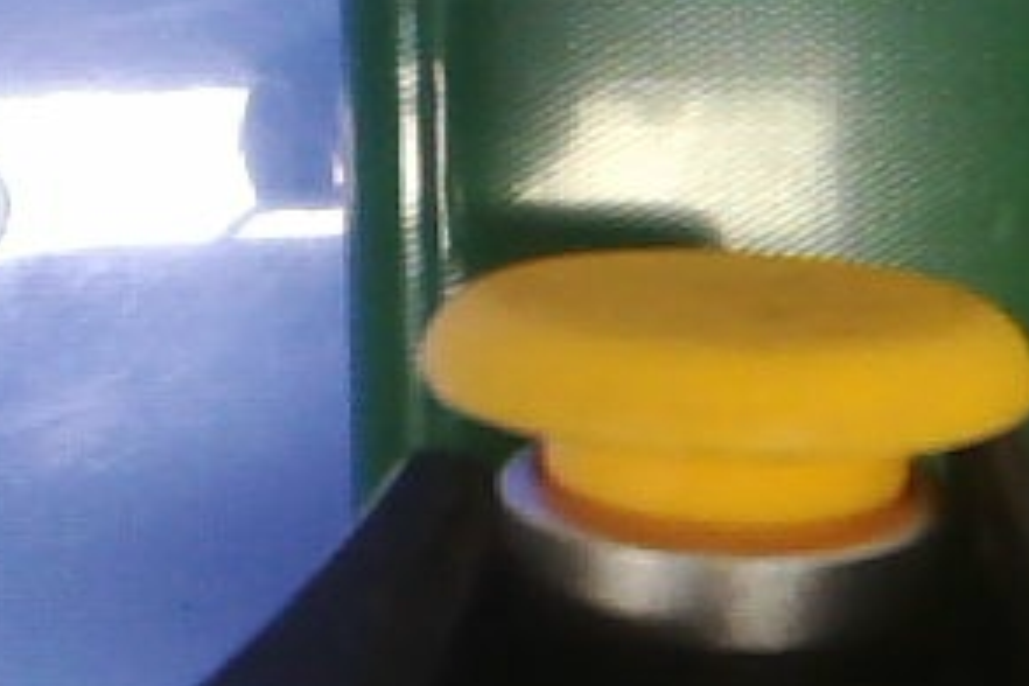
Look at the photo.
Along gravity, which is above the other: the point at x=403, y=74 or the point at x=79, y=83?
the point at x=403, y=74
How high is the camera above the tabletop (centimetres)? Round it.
23 cm
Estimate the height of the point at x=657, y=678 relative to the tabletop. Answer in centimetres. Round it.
12 cm
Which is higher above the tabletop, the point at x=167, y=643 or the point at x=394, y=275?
the point at x=394, y=275
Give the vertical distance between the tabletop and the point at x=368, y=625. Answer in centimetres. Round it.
13 cm
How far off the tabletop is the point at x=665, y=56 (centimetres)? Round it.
6 cm
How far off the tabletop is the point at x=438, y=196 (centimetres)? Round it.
6 cm
